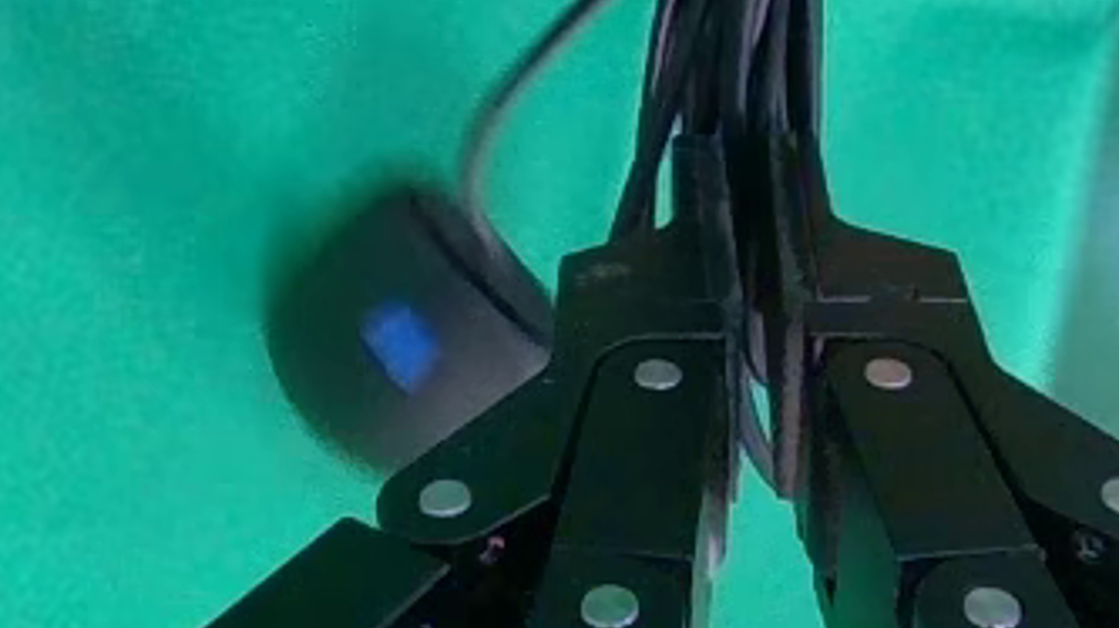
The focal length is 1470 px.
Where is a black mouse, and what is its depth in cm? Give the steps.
Location: (408, 310)
Edge pixels: (293, 405), (506, 246)
Span in the image = √((506 − 293)² + (405 − 246)²) = 266 px
Physical span ≈ 6.2 cm
Depth = focal length × physical span / span in the image = 1470 × 6.2 / 266 = 34.3 cm
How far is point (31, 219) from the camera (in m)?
0.309
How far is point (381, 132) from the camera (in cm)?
33.8
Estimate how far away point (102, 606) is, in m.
0.331
